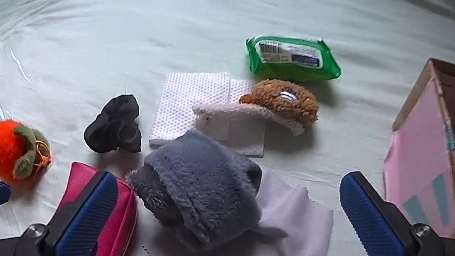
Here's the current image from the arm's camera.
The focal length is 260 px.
Judging by the image, which way, down or up, should the brown plush at 289,101 go to reach the pink pouch at 114,240?
=> Down.
left or right: which way should the pink pouch at 114,240 move to be centred horizontally in the shot?
=> Right.
Looking at this image, is the brown plush at 289,101 placed to the right or the left of the pink pouch at 114,240?
=> Right.
